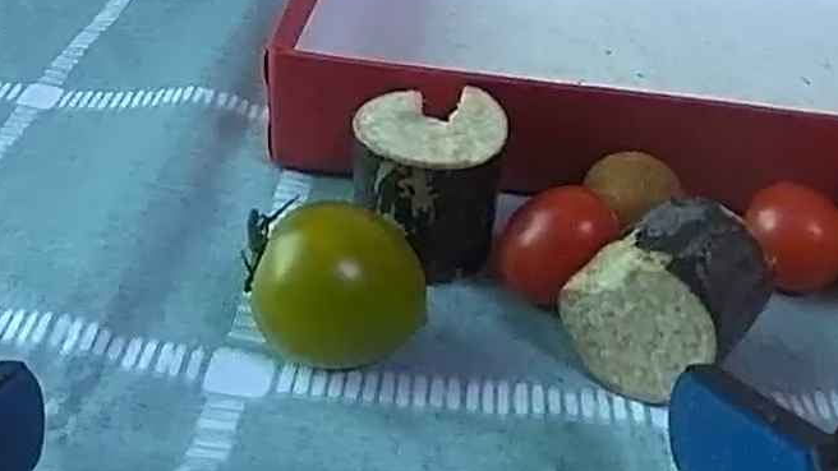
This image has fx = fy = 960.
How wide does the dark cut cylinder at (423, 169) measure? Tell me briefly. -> About 32 mm, judging by the image.
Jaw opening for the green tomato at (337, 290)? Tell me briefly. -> Somewhere near 34 mm.
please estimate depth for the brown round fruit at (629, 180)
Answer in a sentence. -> The brown round fruit at (629, 180) sits about 218 mm away.
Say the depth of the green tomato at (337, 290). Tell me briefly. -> Roughly 178 mm.
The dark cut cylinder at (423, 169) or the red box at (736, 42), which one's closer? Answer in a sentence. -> The dark cut cylinder is the nearer one.
